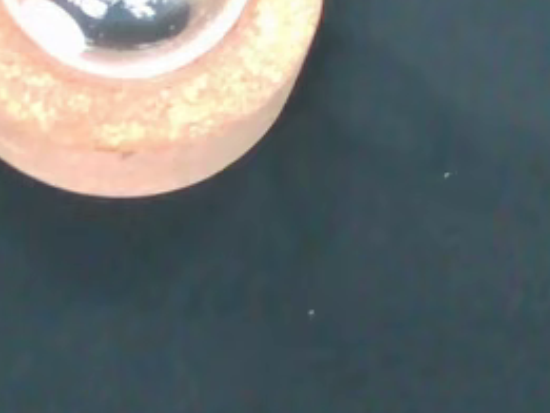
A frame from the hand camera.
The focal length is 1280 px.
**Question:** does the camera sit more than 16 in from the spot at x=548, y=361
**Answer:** No.

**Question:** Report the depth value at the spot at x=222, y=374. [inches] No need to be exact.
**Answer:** Looks like 10 in.

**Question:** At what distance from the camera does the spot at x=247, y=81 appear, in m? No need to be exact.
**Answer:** It's 0.24 m away.

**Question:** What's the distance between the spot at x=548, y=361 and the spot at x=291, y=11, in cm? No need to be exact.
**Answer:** It's about 9 cm.

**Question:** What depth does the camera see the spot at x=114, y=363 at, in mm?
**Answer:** Roughly 251 mm.

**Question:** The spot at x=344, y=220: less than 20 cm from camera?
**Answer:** No.

